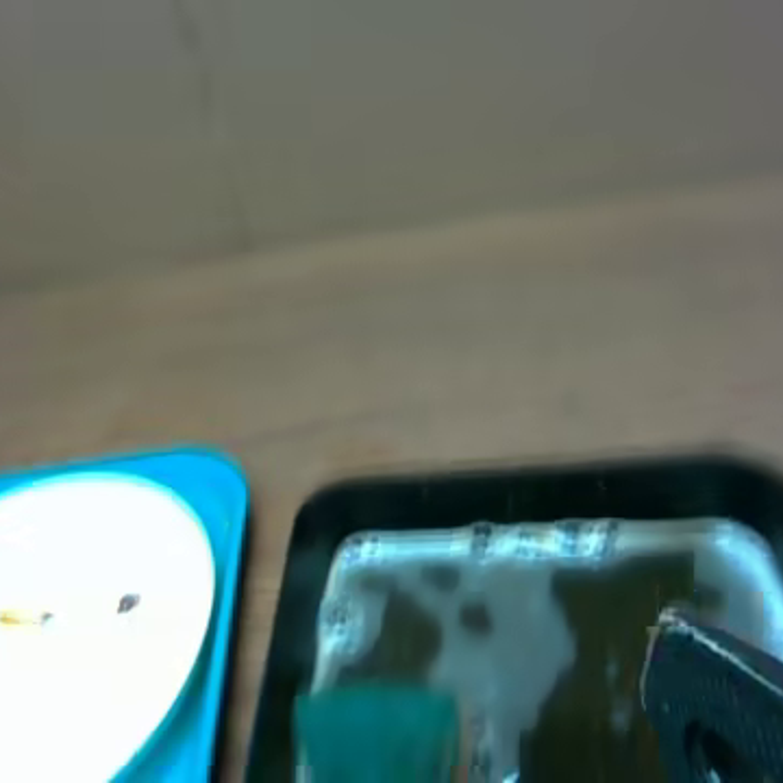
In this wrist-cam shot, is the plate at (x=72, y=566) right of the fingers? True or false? False.
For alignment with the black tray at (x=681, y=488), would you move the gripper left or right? Right.
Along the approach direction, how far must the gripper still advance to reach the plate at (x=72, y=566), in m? Approximately 0.208 meters.
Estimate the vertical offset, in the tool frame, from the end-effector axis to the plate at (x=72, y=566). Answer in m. Down 0.154 meters.
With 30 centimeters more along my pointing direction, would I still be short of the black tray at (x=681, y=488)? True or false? False.
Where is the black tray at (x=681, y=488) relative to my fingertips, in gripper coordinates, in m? Right 0.148 meters, down 0.080 meters, forward 0.166 meters.
